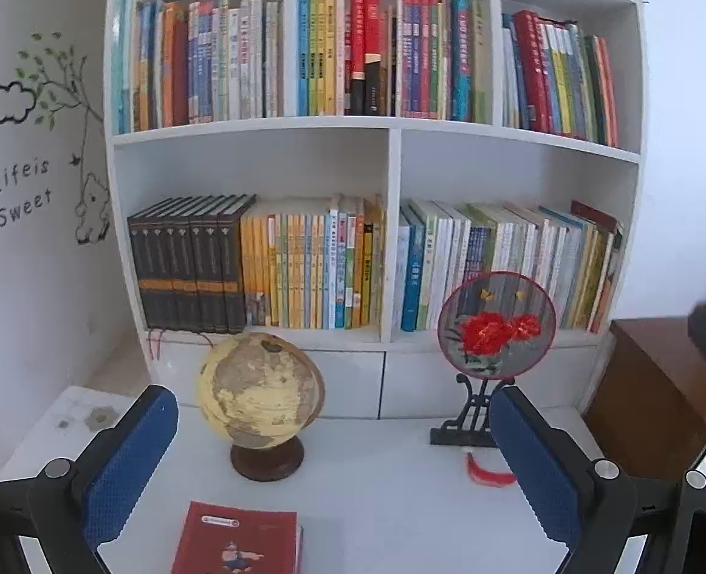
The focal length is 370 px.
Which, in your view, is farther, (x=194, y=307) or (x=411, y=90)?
(x=194, y=307)

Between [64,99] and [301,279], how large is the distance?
1.868 metres

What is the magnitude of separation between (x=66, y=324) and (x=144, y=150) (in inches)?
62.49

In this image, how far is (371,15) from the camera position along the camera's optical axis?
19.21 inches

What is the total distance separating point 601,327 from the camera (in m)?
0.672

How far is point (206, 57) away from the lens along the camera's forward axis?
506mm

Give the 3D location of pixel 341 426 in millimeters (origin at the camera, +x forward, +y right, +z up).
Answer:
(721, -20, -284)

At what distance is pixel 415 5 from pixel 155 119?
475 mm

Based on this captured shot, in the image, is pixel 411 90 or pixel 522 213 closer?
pixel 411 90

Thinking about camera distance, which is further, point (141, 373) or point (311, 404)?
point (141, 373)

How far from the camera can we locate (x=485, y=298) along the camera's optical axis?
563 millimetres

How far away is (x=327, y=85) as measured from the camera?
53.7 cm

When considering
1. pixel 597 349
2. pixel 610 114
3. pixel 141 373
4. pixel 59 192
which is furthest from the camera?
pixel 141 373

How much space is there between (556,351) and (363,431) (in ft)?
1.417

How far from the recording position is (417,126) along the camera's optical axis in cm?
51.7

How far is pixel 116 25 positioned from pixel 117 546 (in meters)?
0.872

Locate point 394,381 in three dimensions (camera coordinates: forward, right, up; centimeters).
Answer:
(71.1, 8.2, -18.5)

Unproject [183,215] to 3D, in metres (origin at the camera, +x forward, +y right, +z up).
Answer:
(0.600, -0.298, 0.126)

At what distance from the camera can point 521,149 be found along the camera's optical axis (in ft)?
2.372

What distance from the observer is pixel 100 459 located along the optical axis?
0.065m

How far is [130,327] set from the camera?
2.288 meters

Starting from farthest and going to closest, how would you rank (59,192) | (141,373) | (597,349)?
(141,373), (59,192), (597,349)

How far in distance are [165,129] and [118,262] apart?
2.034m
